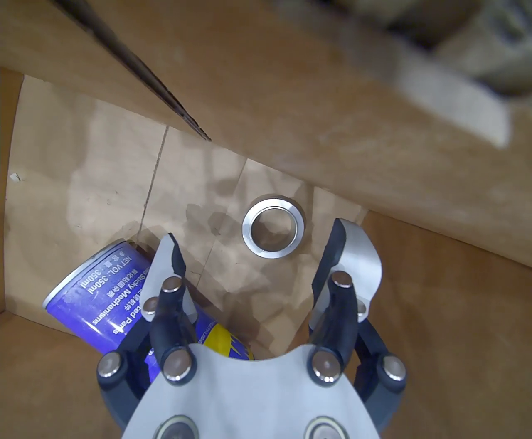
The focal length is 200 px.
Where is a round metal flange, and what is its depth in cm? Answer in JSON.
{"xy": [283, 205], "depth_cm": 17.4}
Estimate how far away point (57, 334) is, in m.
0.19
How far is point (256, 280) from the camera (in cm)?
19.7
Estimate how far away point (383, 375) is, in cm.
6.4
